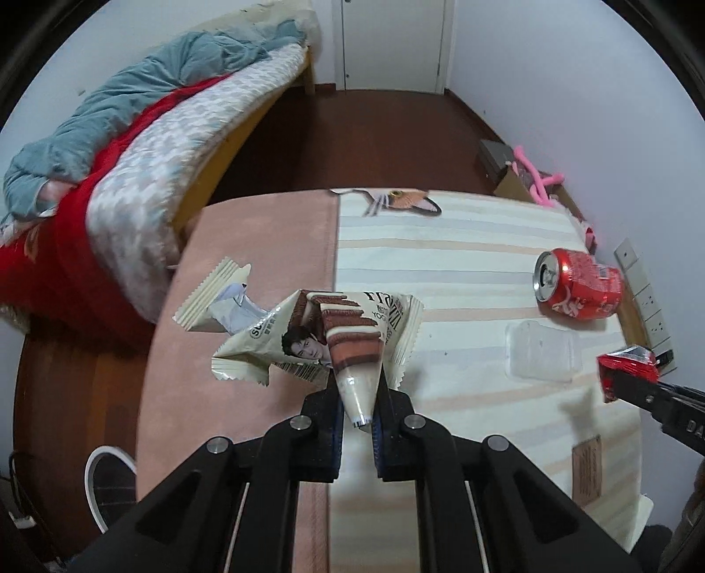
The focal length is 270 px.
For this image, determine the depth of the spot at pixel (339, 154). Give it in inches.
roughly 47.5 in

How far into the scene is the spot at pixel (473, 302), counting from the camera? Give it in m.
roughly 0.256 m

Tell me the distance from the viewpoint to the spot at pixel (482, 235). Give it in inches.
roughly 11.9 in

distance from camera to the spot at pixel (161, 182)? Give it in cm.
roughly 33.1 cm

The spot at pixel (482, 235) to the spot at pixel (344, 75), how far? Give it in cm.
roughly 234.6 cm

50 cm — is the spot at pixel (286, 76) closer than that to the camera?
no

